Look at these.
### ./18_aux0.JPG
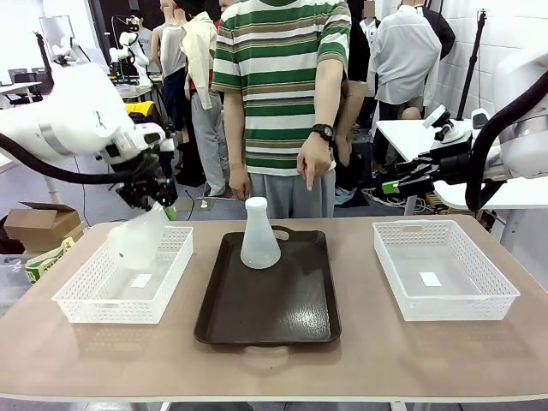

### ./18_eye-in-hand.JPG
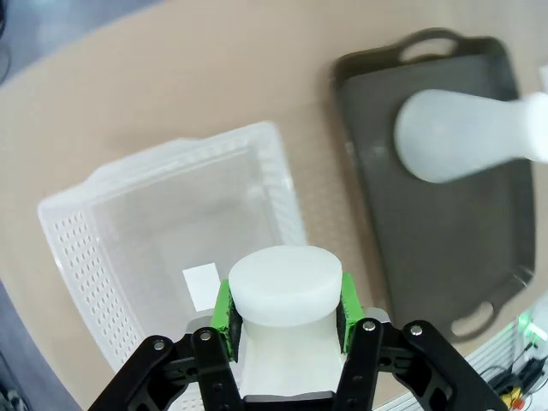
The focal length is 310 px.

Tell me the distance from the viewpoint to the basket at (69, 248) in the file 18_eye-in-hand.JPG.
0.239m

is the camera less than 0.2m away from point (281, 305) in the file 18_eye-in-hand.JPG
Yes

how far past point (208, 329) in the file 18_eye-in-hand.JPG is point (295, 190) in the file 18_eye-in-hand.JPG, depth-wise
0.207m

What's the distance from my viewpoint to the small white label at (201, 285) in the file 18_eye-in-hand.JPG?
0.320m

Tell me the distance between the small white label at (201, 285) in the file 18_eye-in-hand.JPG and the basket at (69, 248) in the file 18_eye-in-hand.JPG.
0.144m

